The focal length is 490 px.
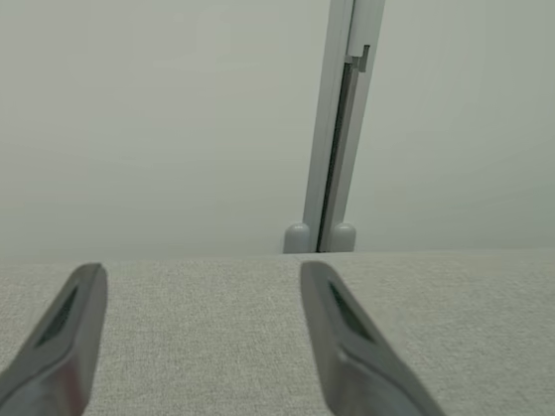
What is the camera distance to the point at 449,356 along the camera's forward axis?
12.36 inches

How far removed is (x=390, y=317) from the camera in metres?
0.350

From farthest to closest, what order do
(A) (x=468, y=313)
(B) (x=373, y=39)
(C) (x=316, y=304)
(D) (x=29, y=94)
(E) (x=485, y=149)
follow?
(E) (x=485, y=149), (B) (x=373, y=39), (D) (x=29, y=94), (A) (x=468, y=313), (C) (x=316, y=304)

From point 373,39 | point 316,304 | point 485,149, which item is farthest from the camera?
point 485,149

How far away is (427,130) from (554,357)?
48.3cm

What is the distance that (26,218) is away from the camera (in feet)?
2.223

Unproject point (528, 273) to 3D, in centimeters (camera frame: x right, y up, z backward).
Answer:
(21.5, -5.8, -44.2)

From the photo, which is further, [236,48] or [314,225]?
[314,225]

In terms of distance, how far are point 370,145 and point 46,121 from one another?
46.3cm

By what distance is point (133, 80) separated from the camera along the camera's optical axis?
63.7 cm

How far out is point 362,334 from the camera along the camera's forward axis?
86 mm

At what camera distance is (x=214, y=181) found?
0.721m

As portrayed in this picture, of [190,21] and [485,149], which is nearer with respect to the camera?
[190,21]

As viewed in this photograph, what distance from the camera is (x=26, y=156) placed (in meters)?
0.643

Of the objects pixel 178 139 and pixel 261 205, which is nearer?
pixel 178 139

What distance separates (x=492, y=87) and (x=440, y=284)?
0.453m

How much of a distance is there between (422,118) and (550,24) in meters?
0.208

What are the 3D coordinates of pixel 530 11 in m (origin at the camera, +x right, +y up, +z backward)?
(0.340, 0.265, -0.715)

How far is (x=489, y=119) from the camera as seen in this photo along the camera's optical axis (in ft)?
2.529

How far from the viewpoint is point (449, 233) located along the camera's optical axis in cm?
84.5

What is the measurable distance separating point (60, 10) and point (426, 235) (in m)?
0.639

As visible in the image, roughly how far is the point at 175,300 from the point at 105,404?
11.0 centimetres

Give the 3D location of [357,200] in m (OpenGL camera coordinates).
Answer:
(0.124, 0.011, -0.786)
